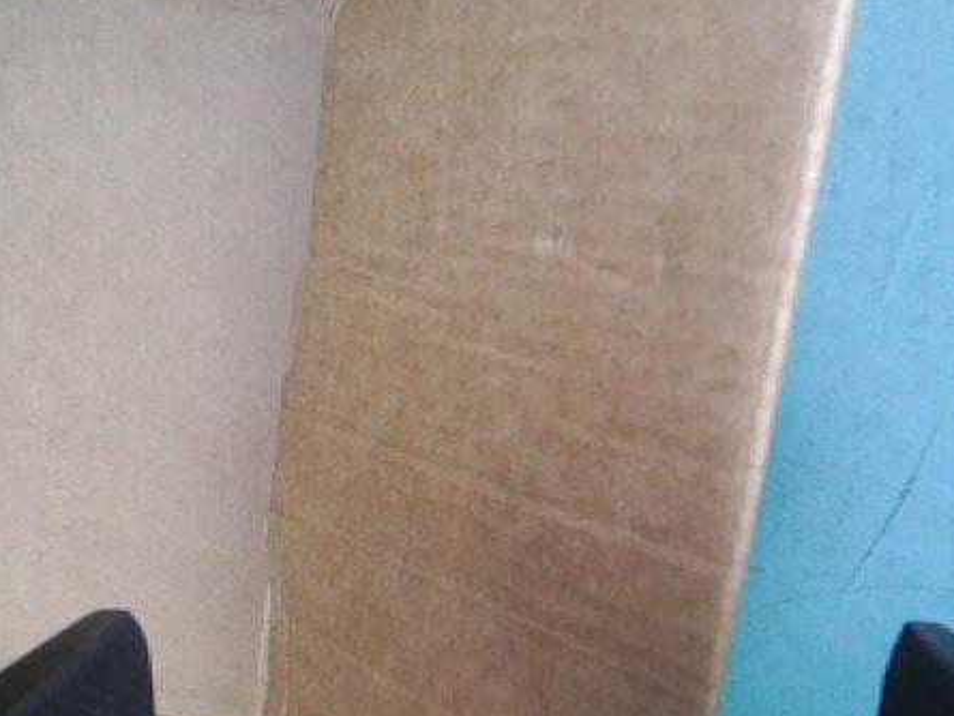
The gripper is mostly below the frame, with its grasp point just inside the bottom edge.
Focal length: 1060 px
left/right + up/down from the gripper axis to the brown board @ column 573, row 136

0.7 cm to the right / 5.8 cm up

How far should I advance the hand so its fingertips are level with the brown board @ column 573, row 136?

3.8 cm

